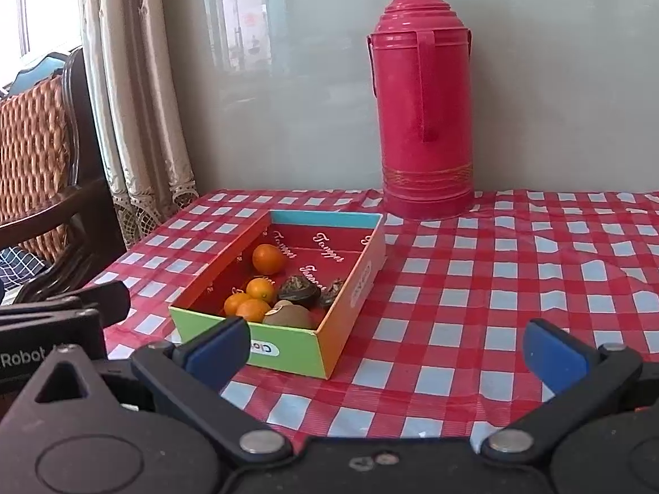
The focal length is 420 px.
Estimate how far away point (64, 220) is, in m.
0.709
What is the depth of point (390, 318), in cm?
43.2
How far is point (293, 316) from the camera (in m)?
0.379
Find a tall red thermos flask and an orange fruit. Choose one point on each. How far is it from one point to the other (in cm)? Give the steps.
Tall red thermos flask: pixel (419, 42), depth ≈ 50.8 cm
Orange fruit: pixel (267, 260), depth ≈ 50.2 cm
Gap across the image ≈ 33.6 cm
Depth gap = 50.8 − 50.2 = 0.6 cm
Total distance = √(gap across the image² + depth gap²) = √(33.6² + 0.6²) = 33.6 cm
